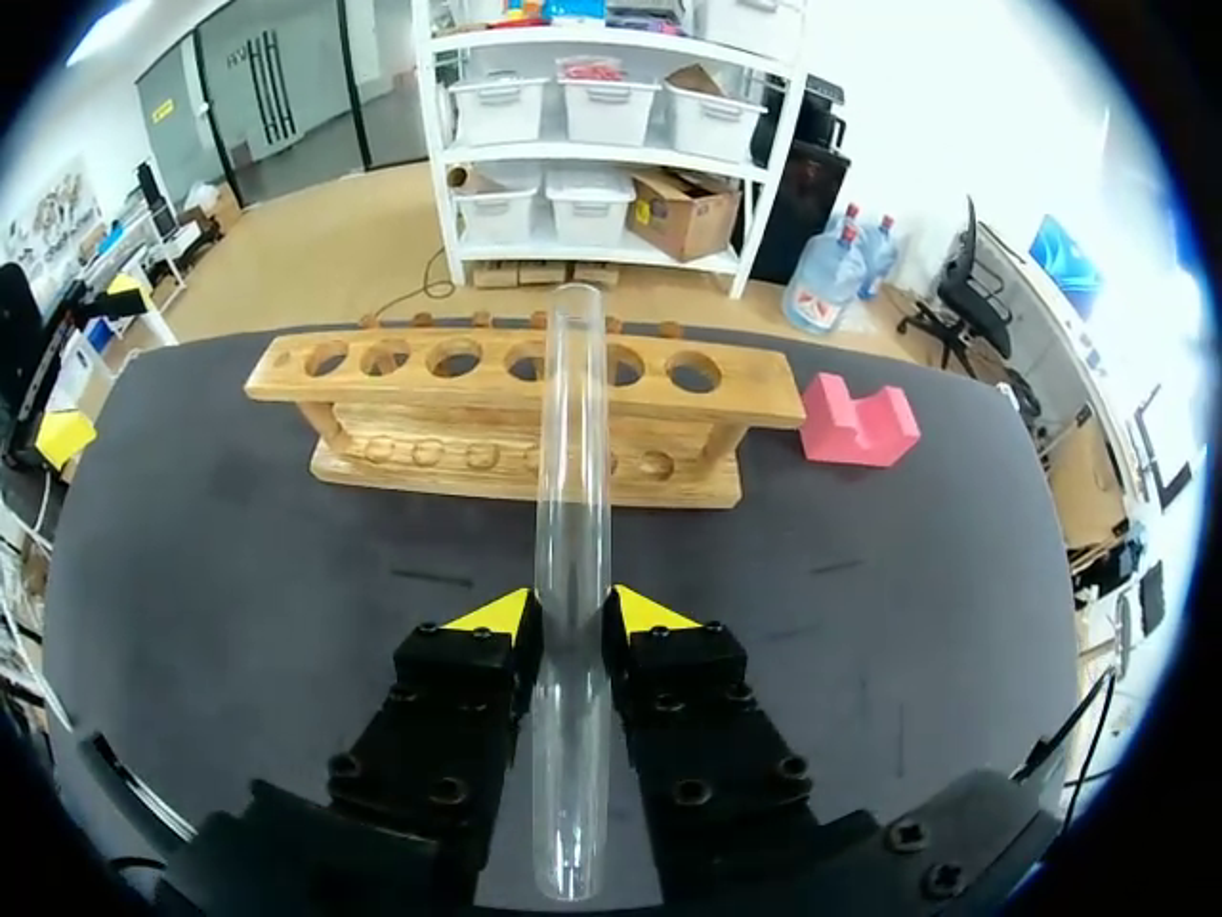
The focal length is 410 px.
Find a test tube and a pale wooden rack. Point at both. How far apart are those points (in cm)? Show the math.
Test tube: at (569, 711), depth ≈ 9.1 cm
Pale wooden rack: at (405, 428), depth ≈ 20.6 cm
Gap in the image plane ≈ 12.4 cm
Depth gap = 20.6 - 9.1 = 11.5 cm
Distance = √(gap in the image plane² + depth gap²) = √(12.4² + 11.5²) = 16.9 cm
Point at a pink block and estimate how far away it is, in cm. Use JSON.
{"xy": [871, 430], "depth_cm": 21.7}
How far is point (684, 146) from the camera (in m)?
0.986
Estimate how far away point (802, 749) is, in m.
0.137
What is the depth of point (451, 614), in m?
0.172
